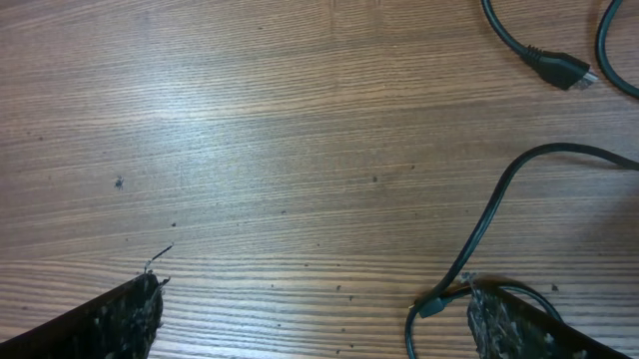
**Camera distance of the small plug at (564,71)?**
241mm

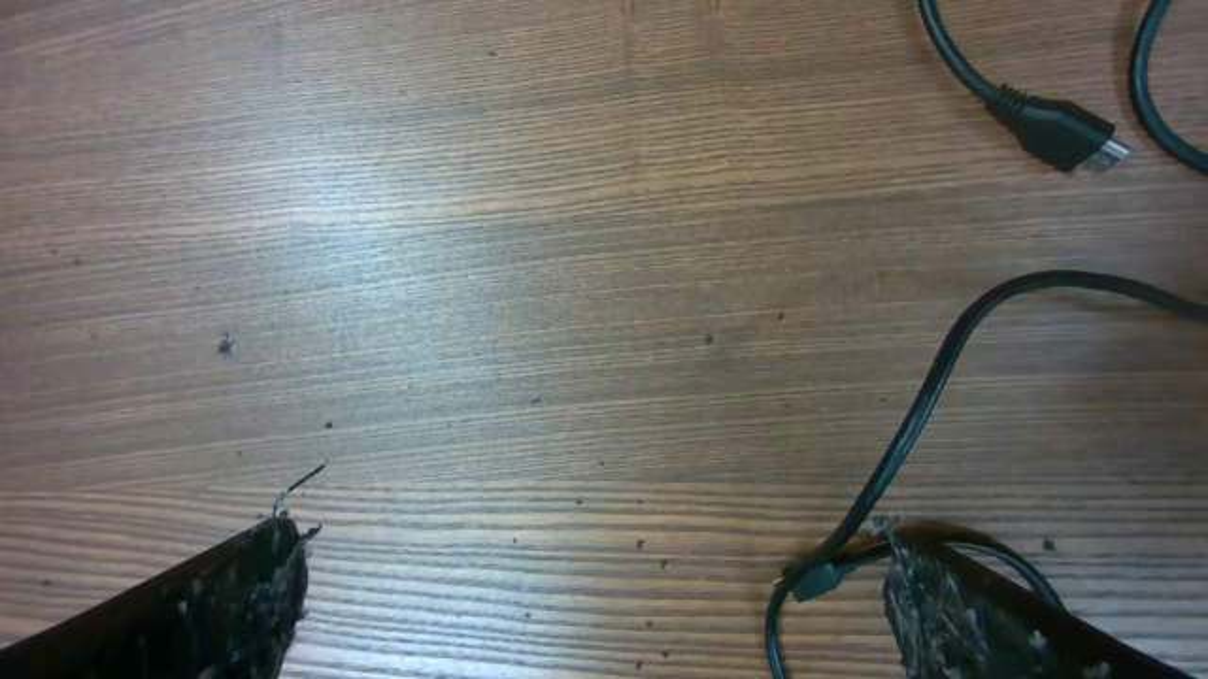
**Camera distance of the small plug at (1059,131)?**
241mm

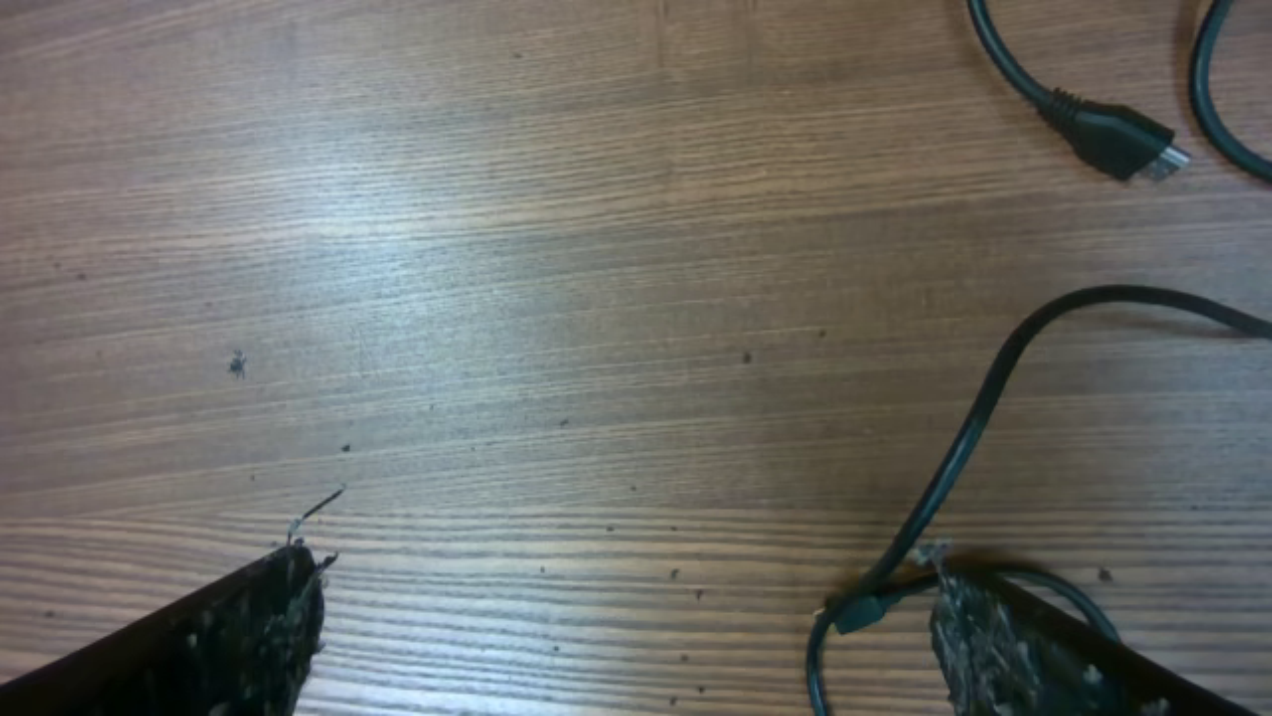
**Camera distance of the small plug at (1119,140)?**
241mm

